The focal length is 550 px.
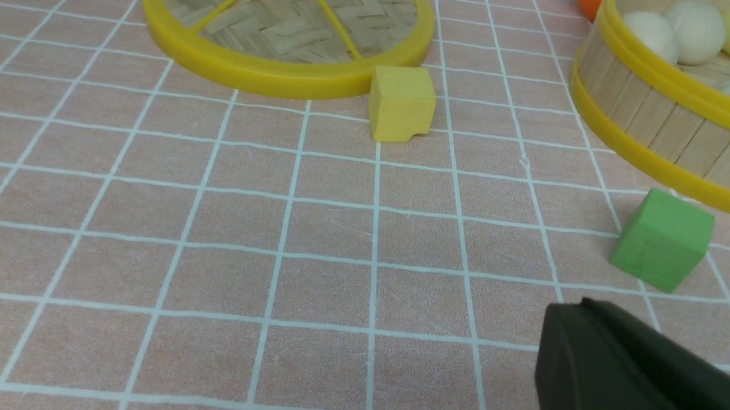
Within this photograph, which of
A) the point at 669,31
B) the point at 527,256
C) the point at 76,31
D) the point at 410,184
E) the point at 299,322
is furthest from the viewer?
the point at 669,31

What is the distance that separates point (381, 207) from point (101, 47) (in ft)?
0.765

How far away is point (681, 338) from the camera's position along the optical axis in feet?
0.914

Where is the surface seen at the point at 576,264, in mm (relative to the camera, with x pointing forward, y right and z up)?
(303, 116, -33)

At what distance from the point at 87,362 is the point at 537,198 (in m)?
0.255

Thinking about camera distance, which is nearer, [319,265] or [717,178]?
[319,265]

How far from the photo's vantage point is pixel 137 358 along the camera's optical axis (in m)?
0.230

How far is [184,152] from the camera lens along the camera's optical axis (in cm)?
32.3

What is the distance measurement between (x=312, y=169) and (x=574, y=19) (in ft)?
1.095

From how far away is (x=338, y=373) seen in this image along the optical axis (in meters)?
0.238

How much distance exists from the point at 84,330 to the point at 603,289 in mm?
253

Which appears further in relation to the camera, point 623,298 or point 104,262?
point 623,298

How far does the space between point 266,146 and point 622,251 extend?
21.2 cm

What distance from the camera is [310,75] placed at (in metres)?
0.367

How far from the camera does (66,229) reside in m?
0.271

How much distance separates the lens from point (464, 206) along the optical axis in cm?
32.4

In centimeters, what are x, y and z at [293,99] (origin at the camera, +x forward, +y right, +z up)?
(37.3, -4.8, 7.1)

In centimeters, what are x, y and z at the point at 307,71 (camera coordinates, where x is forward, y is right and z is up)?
(36.8, -3.8, 8.9)

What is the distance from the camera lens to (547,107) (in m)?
0.408

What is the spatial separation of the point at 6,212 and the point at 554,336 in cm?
27.2

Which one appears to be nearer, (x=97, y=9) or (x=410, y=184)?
(x=410, y=184)

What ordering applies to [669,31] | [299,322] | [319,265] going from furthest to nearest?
[669,31] → [319,265] → [299,322]

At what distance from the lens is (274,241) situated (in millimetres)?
286
